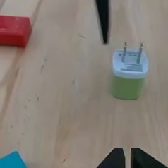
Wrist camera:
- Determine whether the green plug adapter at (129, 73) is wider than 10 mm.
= yes
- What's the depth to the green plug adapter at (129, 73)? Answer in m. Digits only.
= 0.189
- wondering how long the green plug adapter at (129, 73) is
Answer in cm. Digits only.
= 4.6
